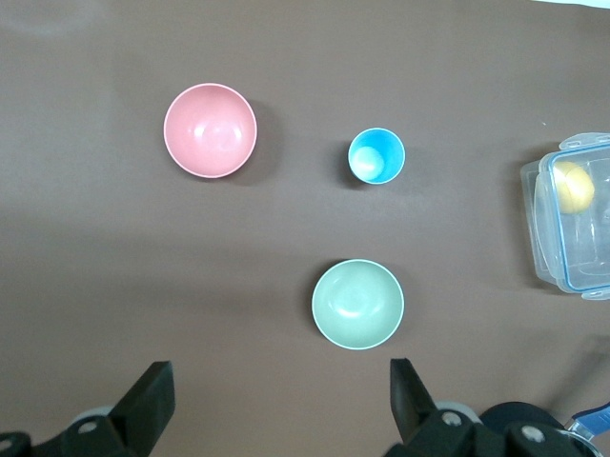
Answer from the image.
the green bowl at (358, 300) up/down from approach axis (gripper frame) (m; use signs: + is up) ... -0.100
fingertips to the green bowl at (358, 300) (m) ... 0.433
